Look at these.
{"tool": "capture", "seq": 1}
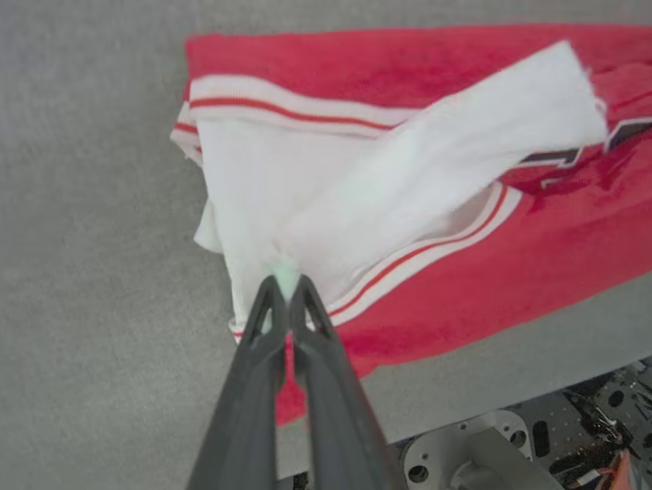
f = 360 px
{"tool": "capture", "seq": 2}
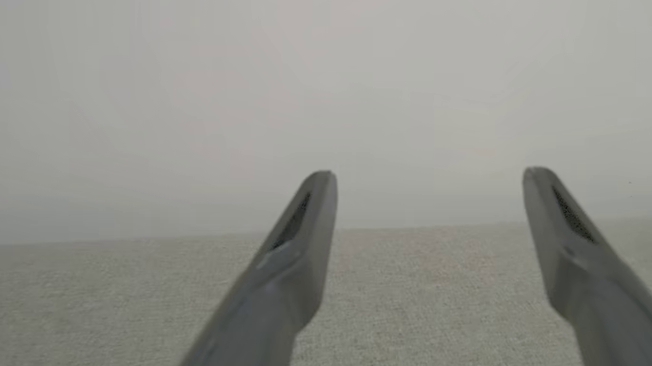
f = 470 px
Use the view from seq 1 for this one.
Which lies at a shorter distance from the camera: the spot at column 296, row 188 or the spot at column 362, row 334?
spot at column 296, row 188
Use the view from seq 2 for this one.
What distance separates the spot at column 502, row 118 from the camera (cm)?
51.3
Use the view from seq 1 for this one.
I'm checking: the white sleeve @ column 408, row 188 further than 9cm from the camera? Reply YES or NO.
YES
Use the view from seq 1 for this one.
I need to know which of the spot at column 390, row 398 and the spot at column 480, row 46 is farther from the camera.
spot at column 390, row 398
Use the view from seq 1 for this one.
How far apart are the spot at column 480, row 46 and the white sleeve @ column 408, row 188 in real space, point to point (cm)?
8.0
